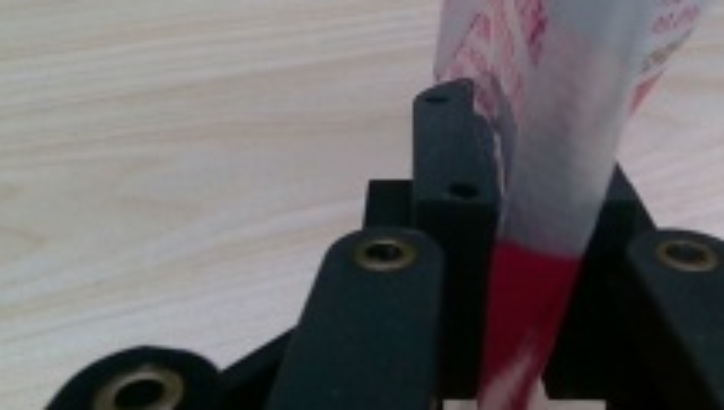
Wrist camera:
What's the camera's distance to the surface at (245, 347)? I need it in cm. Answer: roughly 18.2 cm
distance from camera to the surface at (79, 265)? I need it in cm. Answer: roughly 20.2 cm
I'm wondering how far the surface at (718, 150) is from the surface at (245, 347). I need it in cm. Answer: roughly 14.4 cm
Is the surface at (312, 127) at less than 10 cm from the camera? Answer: nope
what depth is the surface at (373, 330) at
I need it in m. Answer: roughly 0.065 m
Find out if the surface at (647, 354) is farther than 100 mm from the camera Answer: nope
